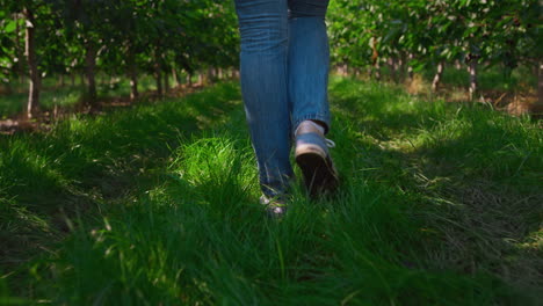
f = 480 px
true distance the shoe sole at (x=317, y=173) to the jean cuff at (x=312, y=118) (m): 0.23
the shoe sole distance to camera (m): 2.01
depth to the spot at pixel (x=308, y=93) (m): 2.09
the jean cuff at (x=312, y=118) distance to camera (m): 2.06
depth reading for the spot at pixel (x=316, y=20) (m): 2.24
the spot at pixel (x=275, y=43) distance to camera (m): 2.04
